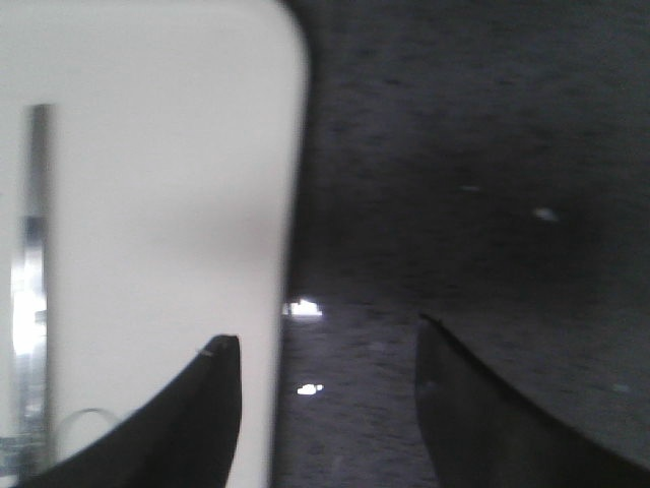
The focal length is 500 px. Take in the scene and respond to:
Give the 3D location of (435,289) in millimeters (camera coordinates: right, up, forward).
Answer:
(44, -22, 193)

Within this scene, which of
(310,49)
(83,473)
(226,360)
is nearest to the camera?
(83,473)

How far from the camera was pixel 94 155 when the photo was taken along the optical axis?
18.6 centimetres

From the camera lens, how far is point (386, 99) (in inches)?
7.26

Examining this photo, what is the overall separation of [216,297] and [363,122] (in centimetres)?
8.6

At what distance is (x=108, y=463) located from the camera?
0.068 metres

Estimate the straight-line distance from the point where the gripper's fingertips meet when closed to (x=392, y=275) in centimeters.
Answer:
8.1

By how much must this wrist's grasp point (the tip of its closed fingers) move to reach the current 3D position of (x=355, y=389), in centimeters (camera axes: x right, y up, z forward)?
(1.0, -3.0, 8.1)

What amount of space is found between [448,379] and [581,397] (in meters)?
0.136

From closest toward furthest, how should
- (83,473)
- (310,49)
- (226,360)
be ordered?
(83,473) < (226,360) < (310,49)

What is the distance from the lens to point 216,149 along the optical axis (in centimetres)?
18.5

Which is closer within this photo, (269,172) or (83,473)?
(83,473)

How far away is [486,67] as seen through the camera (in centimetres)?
18.2

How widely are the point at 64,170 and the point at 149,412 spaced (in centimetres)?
13.5

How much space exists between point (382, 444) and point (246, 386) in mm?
59

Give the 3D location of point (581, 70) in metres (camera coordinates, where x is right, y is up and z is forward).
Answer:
(0.094, 0.058, 0.182)

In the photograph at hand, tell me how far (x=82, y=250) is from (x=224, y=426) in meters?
0.120

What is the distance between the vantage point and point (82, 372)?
0.645 ft

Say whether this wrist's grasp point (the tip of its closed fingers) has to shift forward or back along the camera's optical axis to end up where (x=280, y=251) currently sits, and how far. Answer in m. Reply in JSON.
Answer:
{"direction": "forward", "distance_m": 0.074}

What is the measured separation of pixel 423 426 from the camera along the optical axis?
114mm

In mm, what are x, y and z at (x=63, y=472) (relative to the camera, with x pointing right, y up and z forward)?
(-34, -31, 66)

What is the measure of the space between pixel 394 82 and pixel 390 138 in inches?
0.79

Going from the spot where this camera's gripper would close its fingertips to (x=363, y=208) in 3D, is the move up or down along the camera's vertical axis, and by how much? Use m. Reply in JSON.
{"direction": "up", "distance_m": 0.041}

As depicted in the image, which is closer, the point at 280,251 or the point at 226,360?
the point at 226,360

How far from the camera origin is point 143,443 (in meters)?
0.072

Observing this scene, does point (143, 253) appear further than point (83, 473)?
Yes

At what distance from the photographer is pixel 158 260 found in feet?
0.625
